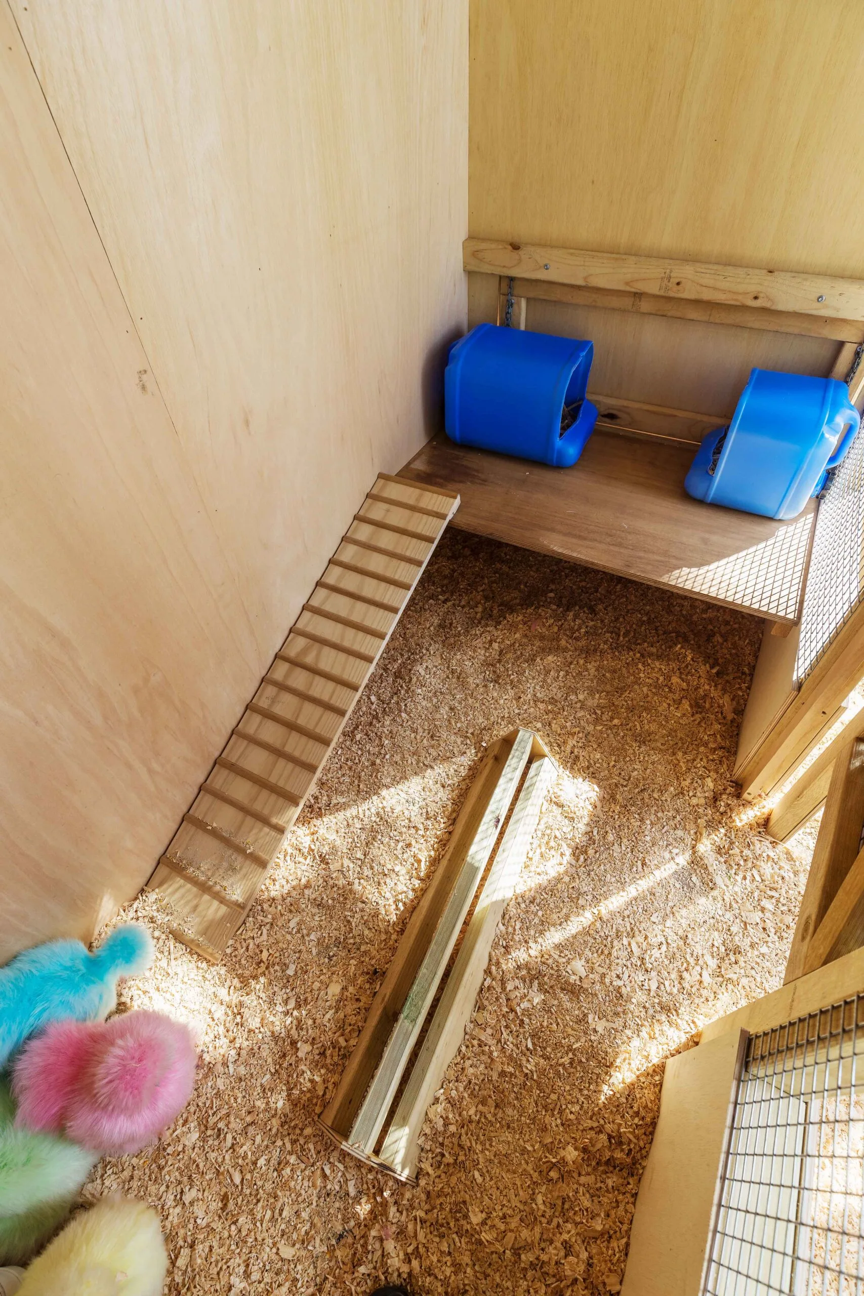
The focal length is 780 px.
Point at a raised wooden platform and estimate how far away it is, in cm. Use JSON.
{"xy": [628, 520], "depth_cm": 160.9}
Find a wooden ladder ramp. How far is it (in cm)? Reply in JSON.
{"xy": [295, 714], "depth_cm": 139.9}
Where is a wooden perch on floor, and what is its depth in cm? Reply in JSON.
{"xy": [432, 963], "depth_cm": 120.7}
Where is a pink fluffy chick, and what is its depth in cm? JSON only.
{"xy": [107, 1080], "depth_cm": 102.1}
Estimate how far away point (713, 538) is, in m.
1.54
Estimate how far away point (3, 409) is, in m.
0.90
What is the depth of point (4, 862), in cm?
107.1
